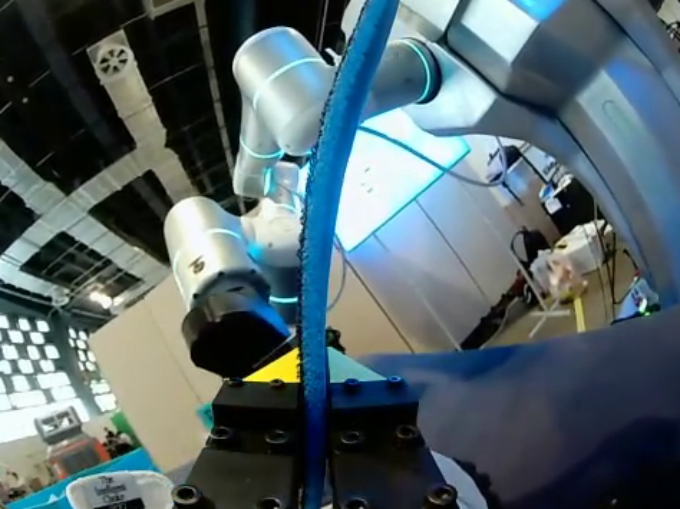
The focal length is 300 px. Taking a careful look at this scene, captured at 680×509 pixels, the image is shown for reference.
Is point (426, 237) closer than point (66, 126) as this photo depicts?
Yes

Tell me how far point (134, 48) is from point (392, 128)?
159.34 inches

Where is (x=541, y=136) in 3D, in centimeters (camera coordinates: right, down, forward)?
(37.2, -20.3, 43.2)

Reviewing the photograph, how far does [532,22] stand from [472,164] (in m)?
2.746

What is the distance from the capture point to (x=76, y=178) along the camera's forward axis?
3.591 metres

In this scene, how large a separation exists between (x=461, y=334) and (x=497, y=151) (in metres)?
1.671

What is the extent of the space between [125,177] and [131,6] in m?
3.026

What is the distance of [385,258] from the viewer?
2.277 meters

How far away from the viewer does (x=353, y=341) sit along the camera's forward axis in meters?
2.088

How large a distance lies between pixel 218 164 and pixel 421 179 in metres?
5.229

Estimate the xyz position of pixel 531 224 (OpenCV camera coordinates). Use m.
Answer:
(1.712, -0.235, 2.307)

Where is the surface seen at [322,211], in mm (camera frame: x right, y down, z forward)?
(-4, -10, 71)

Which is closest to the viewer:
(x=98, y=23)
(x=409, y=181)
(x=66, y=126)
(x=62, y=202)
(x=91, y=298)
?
(x=409, y=181)

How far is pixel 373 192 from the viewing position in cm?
189.7

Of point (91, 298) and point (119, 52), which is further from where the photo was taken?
point (91, 298)

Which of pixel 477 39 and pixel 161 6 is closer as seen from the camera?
pixel 477 39

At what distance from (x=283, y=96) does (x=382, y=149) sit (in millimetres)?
1623

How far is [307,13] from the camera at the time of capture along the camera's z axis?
3918 mm

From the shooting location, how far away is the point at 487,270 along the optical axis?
7.906 feet

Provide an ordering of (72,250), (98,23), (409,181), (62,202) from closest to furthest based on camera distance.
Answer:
(409,181) < (98,23) < (62,202) < (72,250)

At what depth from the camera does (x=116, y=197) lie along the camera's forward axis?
4782 millimetres

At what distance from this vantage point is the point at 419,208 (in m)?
2.445

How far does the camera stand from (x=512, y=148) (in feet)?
7.215
